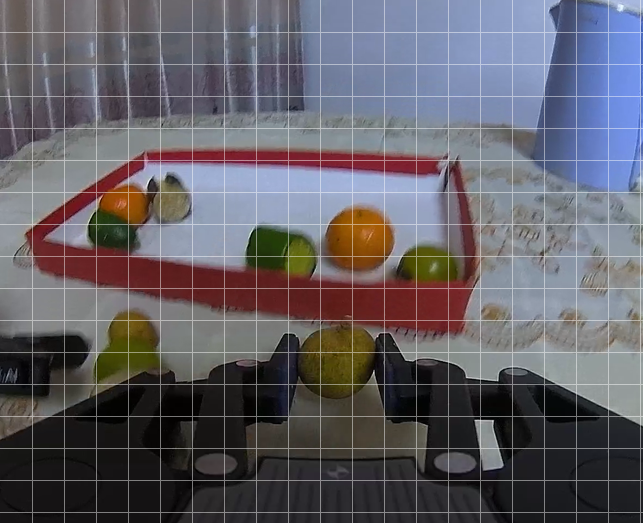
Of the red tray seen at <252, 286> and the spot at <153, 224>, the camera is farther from the spot at <153, 224>.
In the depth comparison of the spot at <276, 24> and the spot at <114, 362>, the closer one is the spot at <114, 362>.
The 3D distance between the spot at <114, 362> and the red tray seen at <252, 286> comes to 0.086 meters.
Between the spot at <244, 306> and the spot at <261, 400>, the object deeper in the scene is the spot at <244, 306>.
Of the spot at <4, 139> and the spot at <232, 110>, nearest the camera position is the spot at <4, 139>.
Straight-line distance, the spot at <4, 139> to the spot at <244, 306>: 0.858 meters.
